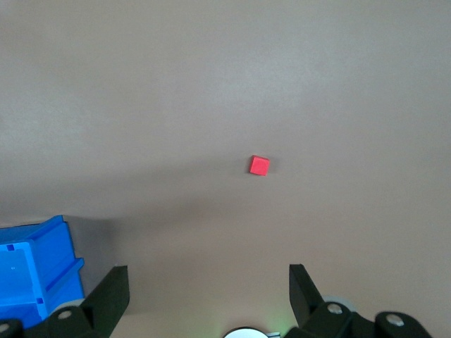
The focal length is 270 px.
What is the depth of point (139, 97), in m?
0.60
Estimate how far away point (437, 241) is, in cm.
65.3
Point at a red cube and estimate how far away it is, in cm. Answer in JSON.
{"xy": [258, 163], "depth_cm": 59.7}
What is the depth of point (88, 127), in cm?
61.7
